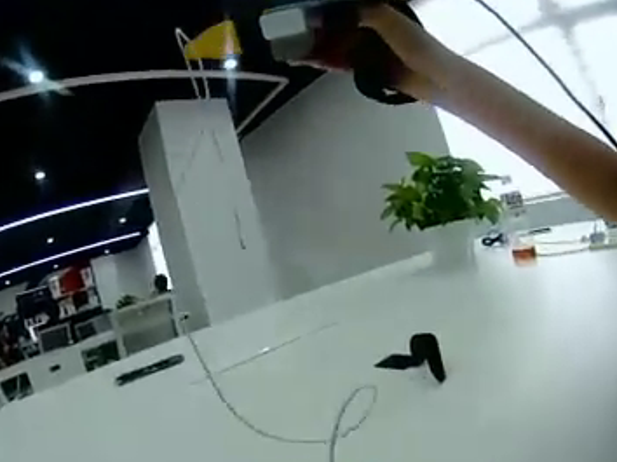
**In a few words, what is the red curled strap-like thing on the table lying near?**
It's black, not red; it's near the thin cable.

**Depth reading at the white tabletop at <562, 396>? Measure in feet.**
0.7 ft

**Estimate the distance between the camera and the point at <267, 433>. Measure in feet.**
1.0 ft

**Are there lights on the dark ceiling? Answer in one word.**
Yes

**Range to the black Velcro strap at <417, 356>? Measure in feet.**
1.1 ft

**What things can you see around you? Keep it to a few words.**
Table, plant, thin cable, black strap-like object, pillar, an arm.

